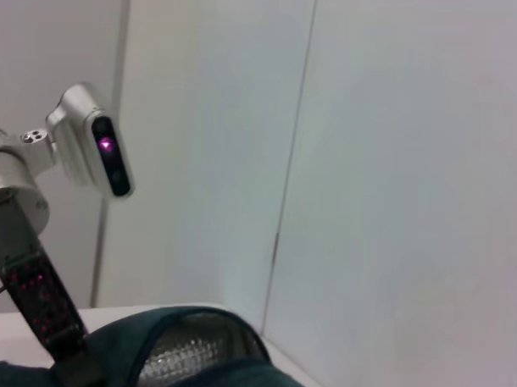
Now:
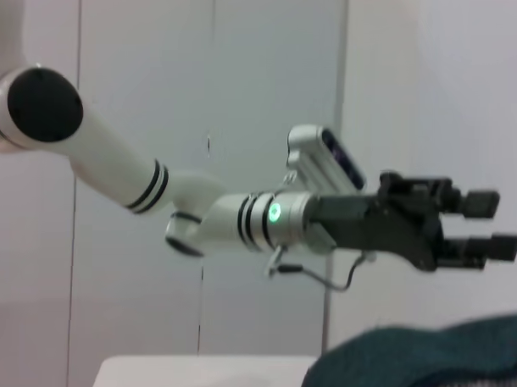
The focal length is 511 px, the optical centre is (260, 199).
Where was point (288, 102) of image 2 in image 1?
[60, 7]
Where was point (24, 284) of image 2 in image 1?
out of view
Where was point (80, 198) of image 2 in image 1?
out of view
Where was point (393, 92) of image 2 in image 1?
[172, 18]
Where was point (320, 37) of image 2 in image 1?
out of view
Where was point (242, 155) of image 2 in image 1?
[0, 63]
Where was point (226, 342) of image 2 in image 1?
out of view
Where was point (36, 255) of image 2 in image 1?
out of view
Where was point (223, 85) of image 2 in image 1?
out of view
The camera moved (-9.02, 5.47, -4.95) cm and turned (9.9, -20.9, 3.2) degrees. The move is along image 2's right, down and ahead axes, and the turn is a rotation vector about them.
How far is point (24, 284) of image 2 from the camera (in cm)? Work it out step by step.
In image 1: out of view, so can't triangulate
Depth ≈ 144.7 cm
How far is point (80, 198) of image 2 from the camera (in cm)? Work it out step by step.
In image 1: out of view, so can't triangulate
Depth ≈ 144.1 cm
